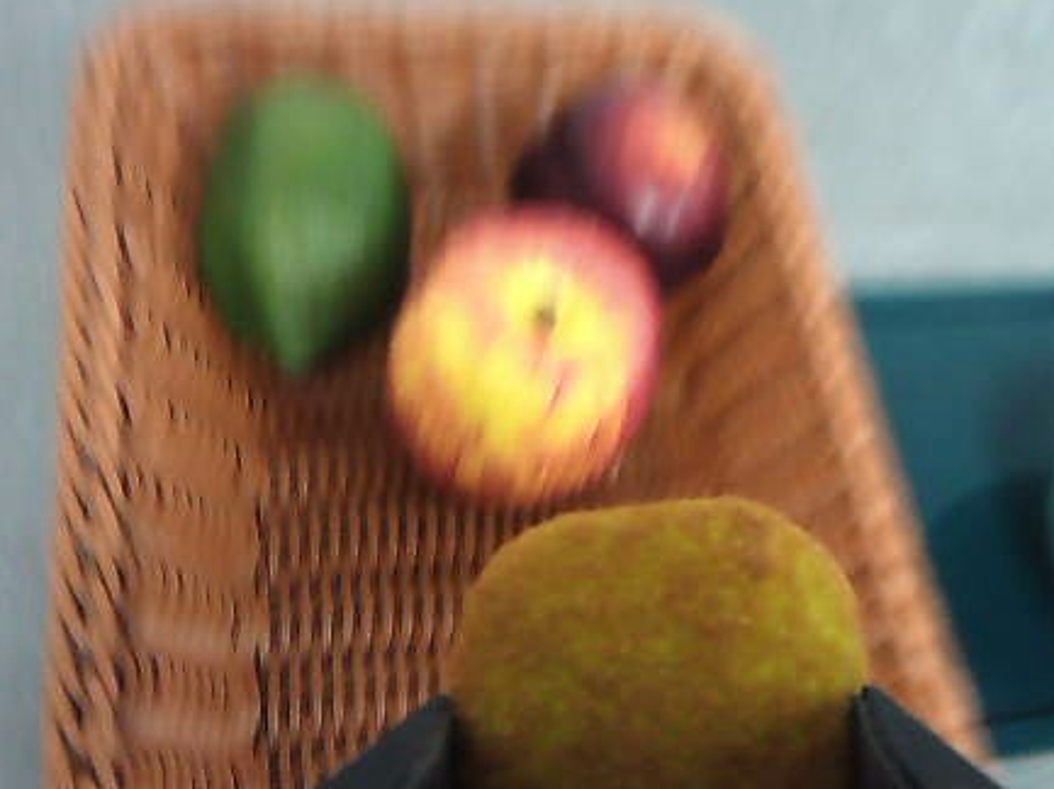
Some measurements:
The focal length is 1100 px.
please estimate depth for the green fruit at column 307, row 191 288 millimetres from the camera.
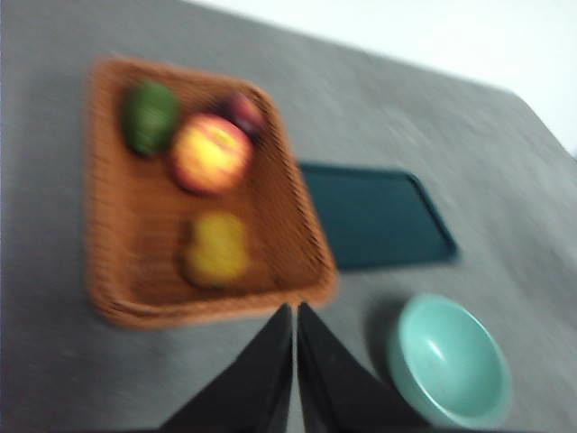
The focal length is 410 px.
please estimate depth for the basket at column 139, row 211 378 millimetres from the camera.
